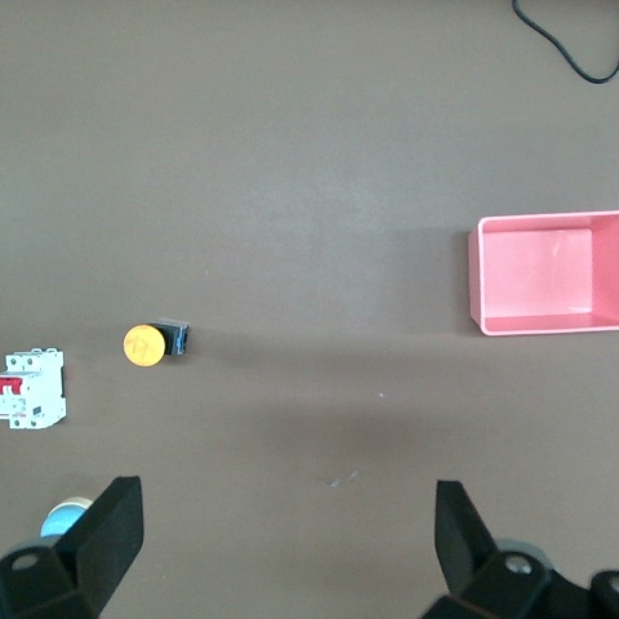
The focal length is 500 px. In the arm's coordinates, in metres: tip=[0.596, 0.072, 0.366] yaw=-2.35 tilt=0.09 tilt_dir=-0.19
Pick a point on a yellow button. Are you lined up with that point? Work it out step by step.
Yellow button: pixel (145, 344)
Where the gripper would land: (330, 351)
Gap right in the image ≈ -0.169 m
Gap up in the image ≈ 0.017 m
Image right, in the arm's axes = (cos(yaw), sin(yaw)) = (cos(-2.35), sin(-2.35)) = (-0.703, -0.711)
Image up, in the arm's axes = (-sin(yaw), cos(yaw)) = (0.711, -0.703)
Move = gap right × image right + gap up × image up = -0.169 × (-0.703, -0.711) + 0.017 × (0.711, -0.703) = (0.131, 0.108) m
Goal = tip + move = (0.596, 0.072) + (0.131, 0.108) = (0.727, 0.180) m
Length of the move = √(0.131² + 0.108²) = 0.170 m
Lined up (within 0.02 m)? 0.170 ≥ 0.02, so no
